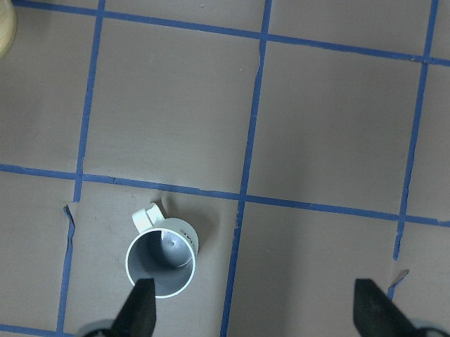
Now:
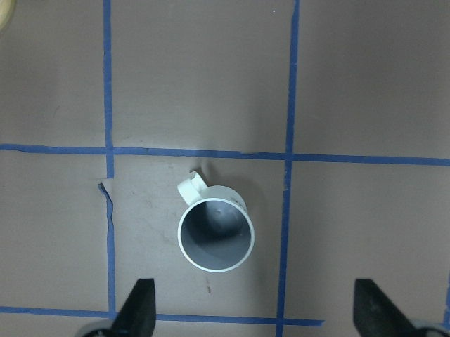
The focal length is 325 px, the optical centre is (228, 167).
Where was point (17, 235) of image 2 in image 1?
out of view
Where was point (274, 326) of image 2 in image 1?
out of view
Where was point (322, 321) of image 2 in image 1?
out of view
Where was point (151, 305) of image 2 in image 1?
on the gripper
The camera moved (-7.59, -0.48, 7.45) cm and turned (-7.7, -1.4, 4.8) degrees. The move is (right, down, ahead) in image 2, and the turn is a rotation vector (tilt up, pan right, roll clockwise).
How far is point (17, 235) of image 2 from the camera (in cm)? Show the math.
Same point in image 1: out of view, so can't triangulate
Depth: about 42.5 cm
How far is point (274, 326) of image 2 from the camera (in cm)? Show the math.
Same point in image 1: out of view, so can't triangulate
Depth: about 44.6 cm
